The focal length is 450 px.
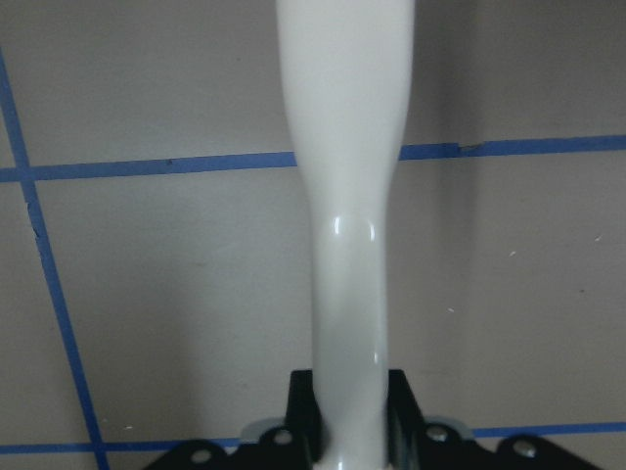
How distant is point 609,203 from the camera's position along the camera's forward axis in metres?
0.318

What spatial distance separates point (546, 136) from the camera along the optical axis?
30.3cm

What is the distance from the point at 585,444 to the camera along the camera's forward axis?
1.274ft

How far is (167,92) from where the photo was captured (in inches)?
11.57

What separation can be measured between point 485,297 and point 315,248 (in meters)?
0.241

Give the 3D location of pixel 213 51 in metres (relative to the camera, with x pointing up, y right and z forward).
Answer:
(0.116, -0.063, 0.286)

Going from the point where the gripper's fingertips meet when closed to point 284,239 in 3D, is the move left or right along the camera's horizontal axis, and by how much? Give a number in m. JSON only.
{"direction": "left", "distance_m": 0.034}

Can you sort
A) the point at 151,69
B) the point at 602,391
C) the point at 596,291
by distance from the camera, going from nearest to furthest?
the point at 151,69 < the point at 596,291 < the point at 602,391

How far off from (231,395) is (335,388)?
0.846 feet

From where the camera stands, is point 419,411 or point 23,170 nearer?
point 419,411

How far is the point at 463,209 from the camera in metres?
0.320

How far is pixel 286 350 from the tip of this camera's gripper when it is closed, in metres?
0.202

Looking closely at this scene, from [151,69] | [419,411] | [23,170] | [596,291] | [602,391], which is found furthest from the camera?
[602,391]

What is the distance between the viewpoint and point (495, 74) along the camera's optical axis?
290 millimetres

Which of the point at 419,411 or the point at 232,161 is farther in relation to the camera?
the point at 232,161

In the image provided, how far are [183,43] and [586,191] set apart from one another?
0.942 ft

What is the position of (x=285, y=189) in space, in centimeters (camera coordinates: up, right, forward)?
(3.2, -2.0, 31.5)

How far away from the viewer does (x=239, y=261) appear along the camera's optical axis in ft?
1.091

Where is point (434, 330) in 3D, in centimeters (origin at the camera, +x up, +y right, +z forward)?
(-7.3, 9.3, 35.2)

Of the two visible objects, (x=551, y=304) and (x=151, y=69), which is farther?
(x=551, y=304)

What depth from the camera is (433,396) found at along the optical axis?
14.63 inches

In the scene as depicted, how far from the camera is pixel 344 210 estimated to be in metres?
0.137

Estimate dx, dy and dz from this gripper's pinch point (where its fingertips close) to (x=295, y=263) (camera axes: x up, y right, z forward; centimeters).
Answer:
(3.8, -2.6, 17.3)

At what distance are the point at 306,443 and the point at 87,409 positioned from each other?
13.08 inches

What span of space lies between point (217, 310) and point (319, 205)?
22.9 cm

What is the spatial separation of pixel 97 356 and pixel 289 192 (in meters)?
0.205

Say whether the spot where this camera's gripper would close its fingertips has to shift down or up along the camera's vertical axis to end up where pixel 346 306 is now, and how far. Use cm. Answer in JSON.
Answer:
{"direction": "up", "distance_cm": 3.6}
